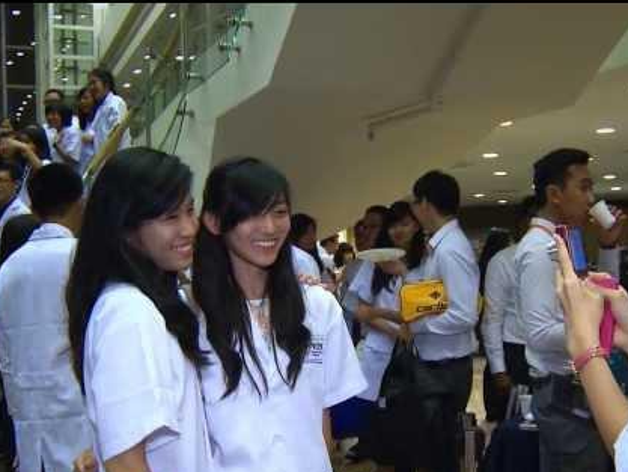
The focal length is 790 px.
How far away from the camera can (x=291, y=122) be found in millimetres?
6693

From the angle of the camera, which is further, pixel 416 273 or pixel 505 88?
pixel 505 88

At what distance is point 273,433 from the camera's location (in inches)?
64.7

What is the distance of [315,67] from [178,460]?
4624 mm

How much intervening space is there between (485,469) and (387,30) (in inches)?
134

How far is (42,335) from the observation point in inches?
116

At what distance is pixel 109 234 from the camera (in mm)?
1626

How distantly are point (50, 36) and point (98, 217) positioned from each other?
75.8ft

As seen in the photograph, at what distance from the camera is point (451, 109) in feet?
22.3

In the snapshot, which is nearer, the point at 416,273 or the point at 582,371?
the point at 582,371

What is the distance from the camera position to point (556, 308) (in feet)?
9.07

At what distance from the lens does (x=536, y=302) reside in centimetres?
281

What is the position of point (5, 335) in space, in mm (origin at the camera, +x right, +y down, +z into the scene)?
(-1132, 368, 2986)

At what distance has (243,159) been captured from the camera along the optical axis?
1.84m

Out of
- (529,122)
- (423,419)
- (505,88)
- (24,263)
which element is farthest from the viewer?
(529,122)

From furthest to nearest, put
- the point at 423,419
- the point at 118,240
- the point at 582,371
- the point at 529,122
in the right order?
the point at 529,122
the point at 423,419
the point at 118,240
the point at 582,371

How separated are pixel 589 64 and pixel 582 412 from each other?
13.7 ft

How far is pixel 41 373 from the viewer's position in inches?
117

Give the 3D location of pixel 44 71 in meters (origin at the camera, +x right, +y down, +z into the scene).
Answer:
(-6.95, -4.23, 21.30)

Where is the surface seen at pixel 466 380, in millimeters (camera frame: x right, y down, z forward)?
(773, 735, 3955)

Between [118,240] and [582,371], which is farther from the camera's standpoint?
[118,240]

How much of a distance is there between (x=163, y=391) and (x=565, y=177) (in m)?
1.98

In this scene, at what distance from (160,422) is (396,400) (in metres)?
2.58
